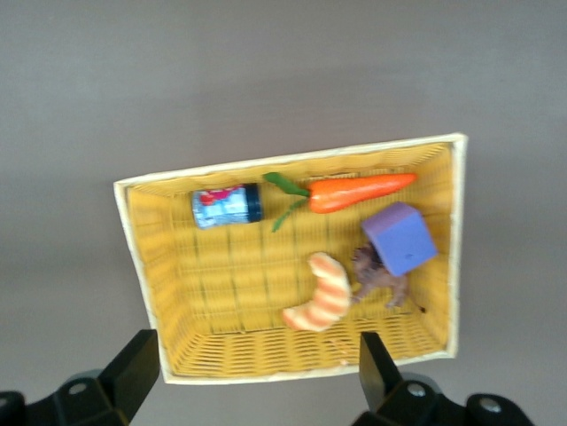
Operator: What is the depth value of the purple block at 400,237 (centimetres)? Number only.
Robot: 40.4
Operator: Is it the case that the point at 421,373 is closer to the camera than the point at 487,147? Yes or no?
Robot: No
Operator: whats closer to the camera the point at 459,327 or the point at 422,106
Robot: point at 422,106
Operator: How far does the point at 174,393 lie from the point of view of this shot (centimetres)? Number only.
Robot: 52.5
Operator: What depth would a depth sensor at the camera report for the point at 124,254 (centimetres)? Number only.
Robot: 46.3
Operator: How far into the scene is the point at 519,371, counting from the camera (centimetres)? Number only.
Robot: 52.8
